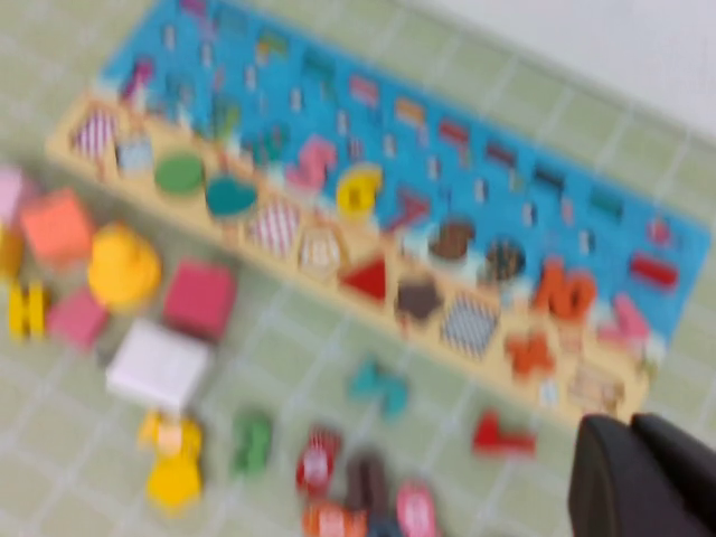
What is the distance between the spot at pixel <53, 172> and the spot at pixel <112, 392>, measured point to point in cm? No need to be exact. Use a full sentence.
The spot at pixel <112, 392> lies at a distance from the spot at pixel <53, 172> of about 17 cm.
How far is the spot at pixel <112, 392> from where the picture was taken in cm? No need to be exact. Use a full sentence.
The spot at pixel <112, 392> lies at roughly 45 cm from the camera.
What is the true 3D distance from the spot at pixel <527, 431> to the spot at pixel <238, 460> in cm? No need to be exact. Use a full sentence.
The distance separating the spot at pixel <527, 431> and the spot at pixel <238, 460> is roughly 20 cm.
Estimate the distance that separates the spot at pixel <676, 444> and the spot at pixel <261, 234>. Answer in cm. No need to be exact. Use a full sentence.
The vector from the spot at pixel <676, 444> to the spot at pixel <261, 234> has a length of 41 cm.
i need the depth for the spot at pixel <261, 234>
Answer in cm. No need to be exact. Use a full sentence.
The spot at pixel <261, 234> is at a depth of 49 cm.
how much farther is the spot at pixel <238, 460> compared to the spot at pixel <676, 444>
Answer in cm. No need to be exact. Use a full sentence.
Along the viewing axis, the spot at pixel <238, 460> lies beyond the spot at pixel <676, 444> by 34 cm.
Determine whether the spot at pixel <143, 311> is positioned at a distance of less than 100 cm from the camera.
yep
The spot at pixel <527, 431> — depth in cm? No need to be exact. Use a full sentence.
The image puts the spot at pixel <527, 431> at a depth of 47 cm.
